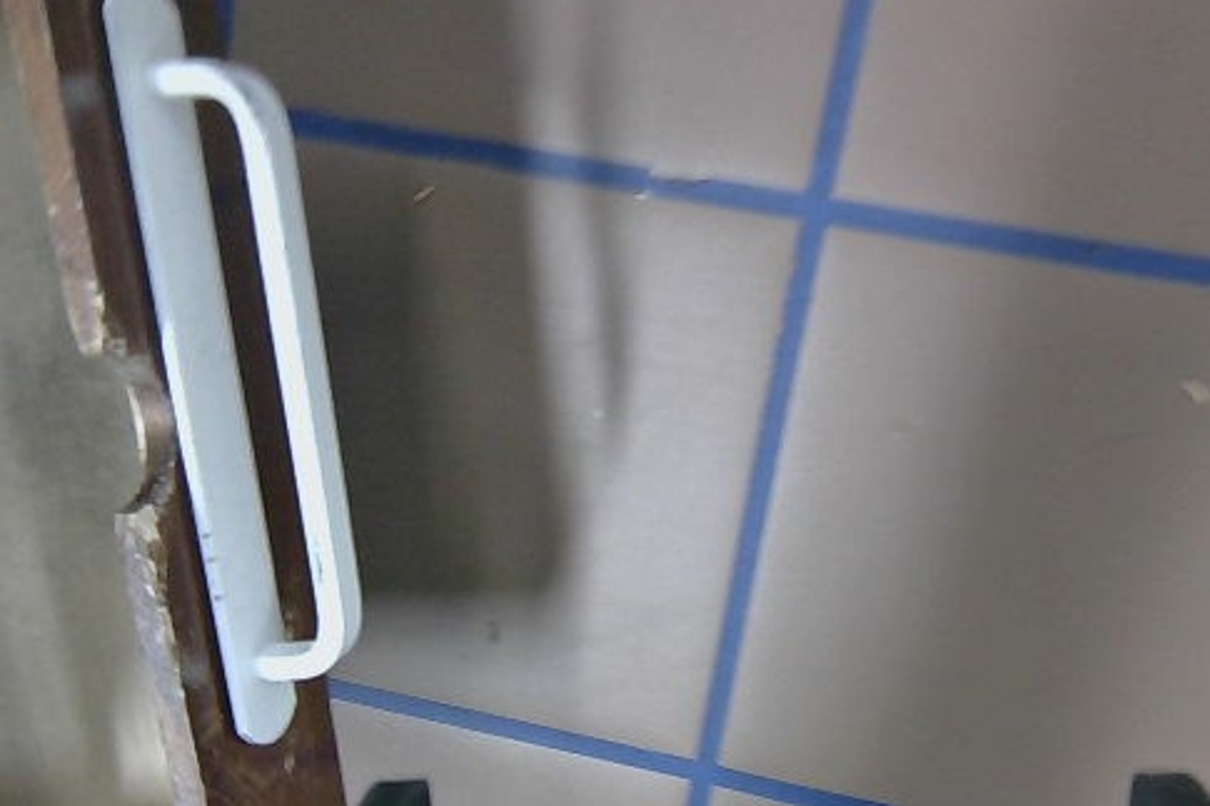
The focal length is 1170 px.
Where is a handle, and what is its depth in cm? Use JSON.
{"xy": [160, 81], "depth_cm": 26.9}
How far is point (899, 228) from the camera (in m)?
0.427
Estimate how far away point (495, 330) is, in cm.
46.6
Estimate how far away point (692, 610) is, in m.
0.491
